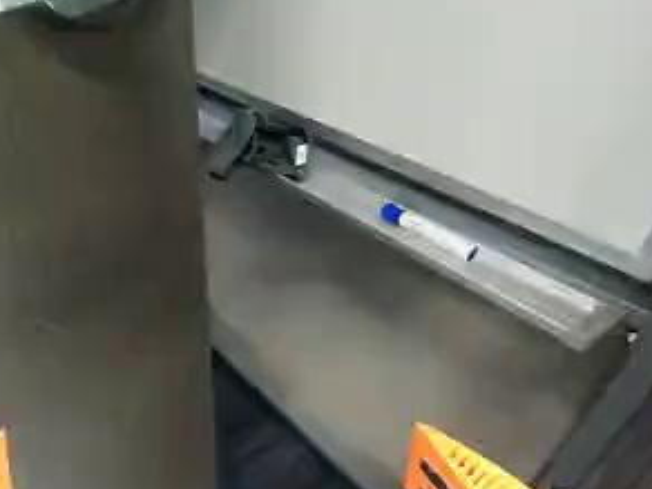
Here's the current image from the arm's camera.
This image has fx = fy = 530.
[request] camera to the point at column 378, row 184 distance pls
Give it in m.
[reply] 0.695 metres
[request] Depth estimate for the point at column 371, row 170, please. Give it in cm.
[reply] 70.9 centimetres
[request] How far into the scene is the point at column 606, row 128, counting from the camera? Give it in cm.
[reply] 52.2 centimetres
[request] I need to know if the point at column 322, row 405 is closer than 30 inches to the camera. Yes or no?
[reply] no
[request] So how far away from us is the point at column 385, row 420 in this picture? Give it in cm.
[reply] 96.1 centimetres
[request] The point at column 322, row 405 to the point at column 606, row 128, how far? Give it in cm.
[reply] 72.2 centimetres
